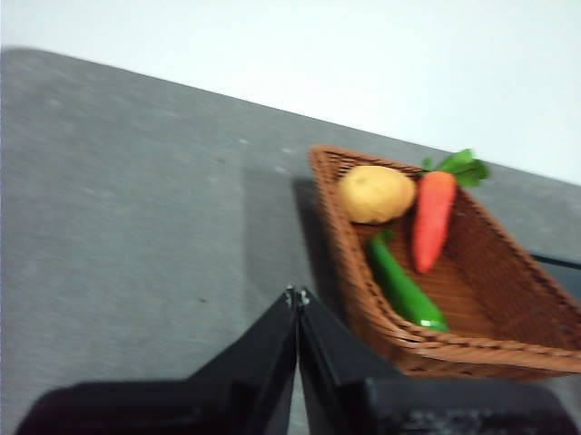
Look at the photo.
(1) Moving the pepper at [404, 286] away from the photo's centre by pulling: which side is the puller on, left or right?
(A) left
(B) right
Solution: B
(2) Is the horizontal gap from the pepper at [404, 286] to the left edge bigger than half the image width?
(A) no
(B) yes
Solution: B
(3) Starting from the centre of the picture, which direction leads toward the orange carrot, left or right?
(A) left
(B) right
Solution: B
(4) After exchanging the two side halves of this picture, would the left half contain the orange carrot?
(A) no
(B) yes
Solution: B
